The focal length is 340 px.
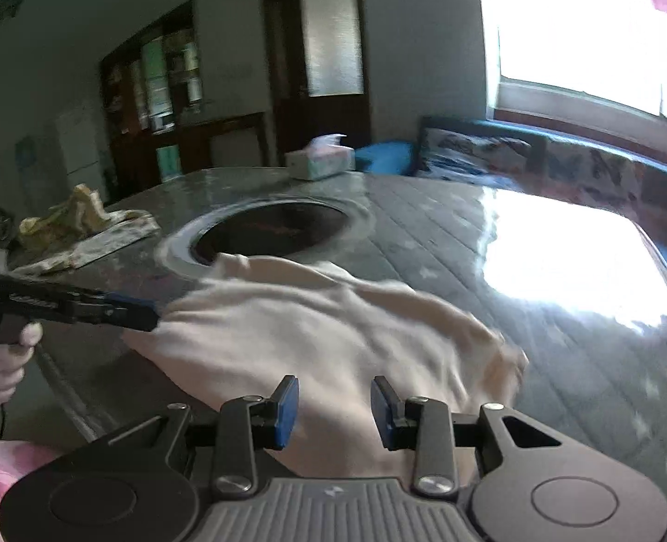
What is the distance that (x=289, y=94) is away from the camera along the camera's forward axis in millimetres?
2585

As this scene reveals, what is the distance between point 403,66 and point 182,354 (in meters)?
2.244

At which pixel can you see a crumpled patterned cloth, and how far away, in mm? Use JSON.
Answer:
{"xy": [75, 229], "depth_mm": 542}

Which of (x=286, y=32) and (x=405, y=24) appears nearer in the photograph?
(x=405, y=24)

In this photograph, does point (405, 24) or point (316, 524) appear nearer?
point (316, 524)

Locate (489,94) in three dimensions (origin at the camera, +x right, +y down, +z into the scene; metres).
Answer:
(0.941, -1.101, 1.749)

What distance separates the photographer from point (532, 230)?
1.461 ft

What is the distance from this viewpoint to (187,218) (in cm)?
58.7

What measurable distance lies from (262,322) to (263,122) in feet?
9.001

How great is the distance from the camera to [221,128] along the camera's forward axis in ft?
8.395

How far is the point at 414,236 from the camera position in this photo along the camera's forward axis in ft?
1.427

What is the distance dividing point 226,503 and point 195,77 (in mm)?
3856

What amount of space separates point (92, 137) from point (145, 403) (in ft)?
15.425

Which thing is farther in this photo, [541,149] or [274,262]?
[541,149]

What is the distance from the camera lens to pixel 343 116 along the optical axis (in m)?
2.449

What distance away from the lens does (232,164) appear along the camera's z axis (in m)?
2.957

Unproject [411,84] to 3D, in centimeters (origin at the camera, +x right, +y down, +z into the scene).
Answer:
(49.2, -120.5, 193.5)

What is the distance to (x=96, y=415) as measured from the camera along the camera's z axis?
0.204 meters
